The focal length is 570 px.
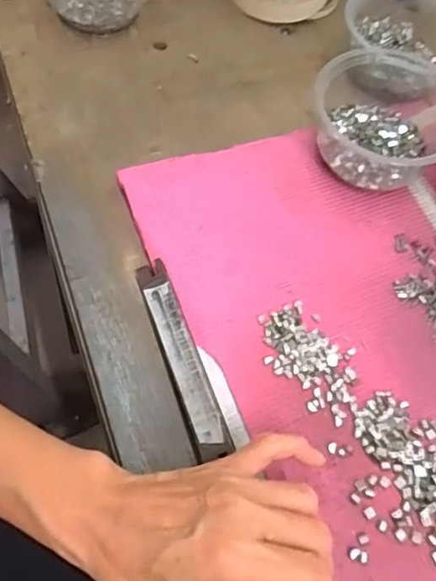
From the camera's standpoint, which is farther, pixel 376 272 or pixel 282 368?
pixel 376 272

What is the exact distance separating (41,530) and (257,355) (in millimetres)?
166

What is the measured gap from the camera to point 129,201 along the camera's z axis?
1.380 feet

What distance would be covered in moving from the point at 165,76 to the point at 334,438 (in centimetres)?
32.6

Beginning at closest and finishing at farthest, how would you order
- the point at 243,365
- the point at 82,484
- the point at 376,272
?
the point at 82,484
the point at 243,365
the point at 376,272

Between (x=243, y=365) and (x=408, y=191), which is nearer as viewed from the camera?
(x=243, y=365)

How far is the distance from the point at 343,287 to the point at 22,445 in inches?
9.40

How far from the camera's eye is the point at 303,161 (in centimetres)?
45.7

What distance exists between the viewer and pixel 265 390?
37.5 cm

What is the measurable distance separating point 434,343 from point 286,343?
108 millimetres

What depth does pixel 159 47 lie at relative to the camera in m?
0.499

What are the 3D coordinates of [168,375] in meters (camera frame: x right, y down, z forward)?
(-0.033, 0.056, 0.383)

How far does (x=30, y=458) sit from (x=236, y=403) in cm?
12.7

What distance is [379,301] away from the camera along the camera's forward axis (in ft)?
1.362

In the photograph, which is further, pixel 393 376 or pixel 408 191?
pixel 408 191

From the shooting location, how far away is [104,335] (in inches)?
15.15

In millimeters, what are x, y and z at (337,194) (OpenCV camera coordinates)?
(94, -76, 449)

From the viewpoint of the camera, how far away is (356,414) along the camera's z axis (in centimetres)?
37.6

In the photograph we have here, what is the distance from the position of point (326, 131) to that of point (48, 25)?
270 millimetres

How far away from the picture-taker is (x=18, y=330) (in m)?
0.936

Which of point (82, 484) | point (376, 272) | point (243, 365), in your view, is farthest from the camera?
point (376, 272)

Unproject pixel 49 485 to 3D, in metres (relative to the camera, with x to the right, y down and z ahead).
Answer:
(-0.088, 0.100, 0.300)

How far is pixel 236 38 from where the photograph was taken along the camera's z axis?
1.722 ft
